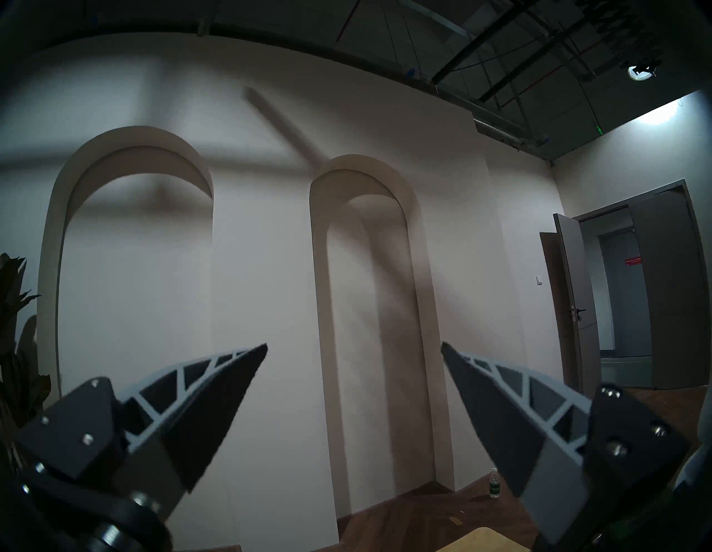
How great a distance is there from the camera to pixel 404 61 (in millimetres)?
2772

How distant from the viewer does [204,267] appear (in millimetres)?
1366

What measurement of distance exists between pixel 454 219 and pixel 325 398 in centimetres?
150.7

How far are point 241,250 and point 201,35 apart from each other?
4.787ft

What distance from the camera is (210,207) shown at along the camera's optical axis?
1432mm

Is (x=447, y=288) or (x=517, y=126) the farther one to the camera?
(x=517, y=126)

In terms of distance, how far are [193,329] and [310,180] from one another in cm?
100.8

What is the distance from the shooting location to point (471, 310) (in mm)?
1847

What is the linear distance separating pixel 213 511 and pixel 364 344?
1.218 meters

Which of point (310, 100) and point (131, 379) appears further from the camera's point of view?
point (310, 100)

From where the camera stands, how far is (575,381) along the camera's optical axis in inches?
98.12

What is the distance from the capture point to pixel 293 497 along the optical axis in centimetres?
114.7

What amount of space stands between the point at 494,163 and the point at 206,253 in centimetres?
282.6

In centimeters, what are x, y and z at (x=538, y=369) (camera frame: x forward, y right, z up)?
(234.8, 175.4, -89.3)

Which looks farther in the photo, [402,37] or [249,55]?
[402,37]

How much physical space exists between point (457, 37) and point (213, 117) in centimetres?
393.7

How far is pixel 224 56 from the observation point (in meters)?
1.433

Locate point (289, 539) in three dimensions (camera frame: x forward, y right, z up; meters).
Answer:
(1.086, -0.302, -1.283)

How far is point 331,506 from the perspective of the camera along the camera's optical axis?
1.205 metres

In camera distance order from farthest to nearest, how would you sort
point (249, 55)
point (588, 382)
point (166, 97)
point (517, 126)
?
point (517, 126), point (588, 382), point (249, 55), point (166, 97)

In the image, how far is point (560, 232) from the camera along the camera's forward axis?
267.1 cm

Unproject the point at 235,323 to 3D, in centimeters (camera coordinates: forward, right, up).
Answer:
(121.3, -53.2, -21.9)

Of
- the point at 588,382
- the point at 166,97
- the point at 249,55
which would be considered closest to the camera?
the point at 166,97
